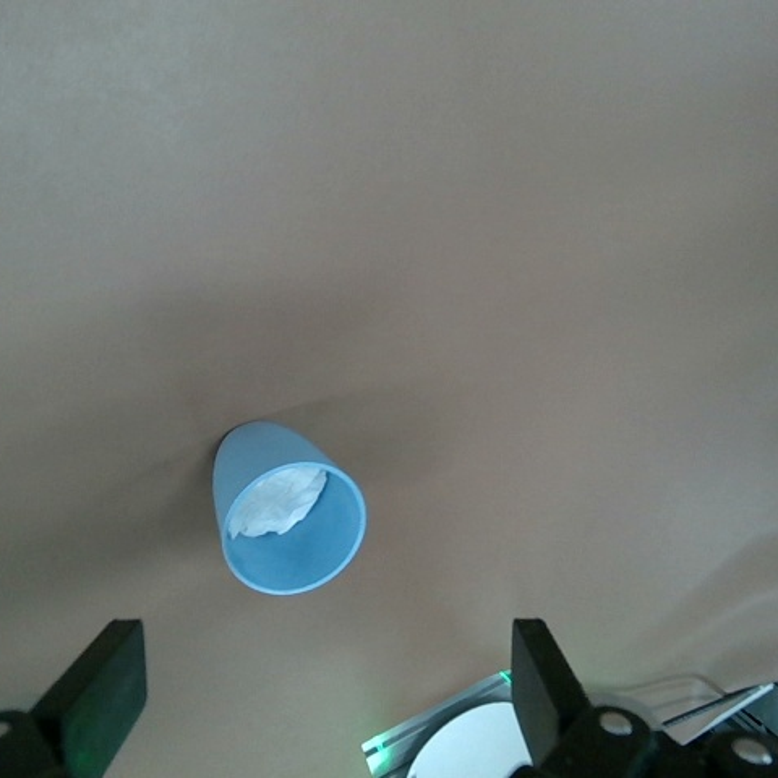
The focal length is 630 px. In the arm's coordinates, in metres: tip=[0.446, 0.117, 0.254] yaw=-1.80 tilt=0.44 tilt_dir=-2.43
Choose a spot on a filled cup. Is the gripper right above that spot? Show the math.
Filled cup: pixel (289, 508)
Going straight down, the gripper lands at: (203, 367)
Error right in the image ≈ 0.036 m
Error up in the image ≈ -0.081 m
Image right, in the arm's axes = (cos(yaw), sin(yaw)) = (cos(-1.80), sin(-1.80)) = (-0.227, -0.974)
Image up, in the arm's axes = (-sin(yaw), cos(yaw)) = (0.974, -0.227)
Move = error right * image right + error up * image up = 0.036 * (-0.227, -0.974) + (-0.081) * (0.974, -0.227) = (-0.087, -0.017) m
Target = tip + move = (0.446, 0.117) + (-0.087, -0.017) = (0.359, 0.100) m
Distance to move = sqrt((-0.087)^2 + (-0.017)^2) = 0.089 m
Lined up (within 0.02 m)? 0.089 >= 0.02, so no
